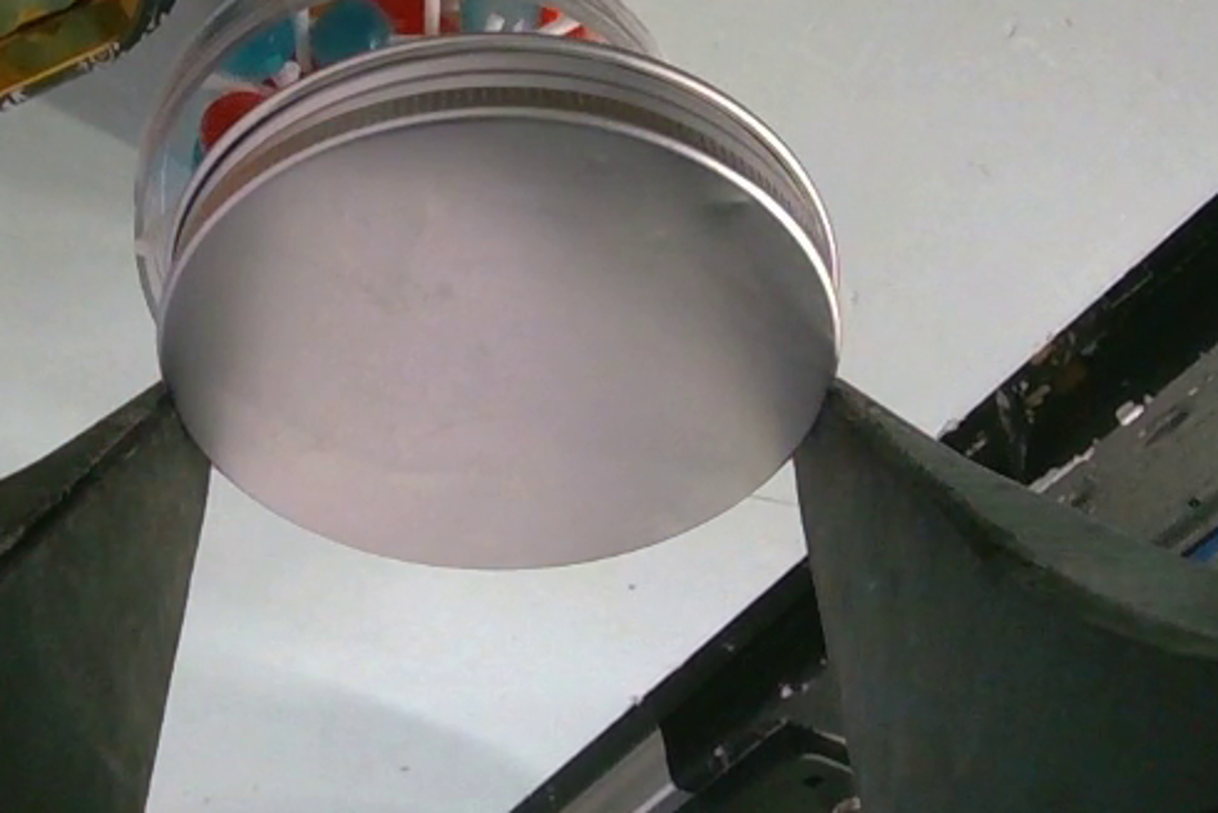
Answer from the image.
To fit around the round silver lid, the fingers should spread 74 mm.
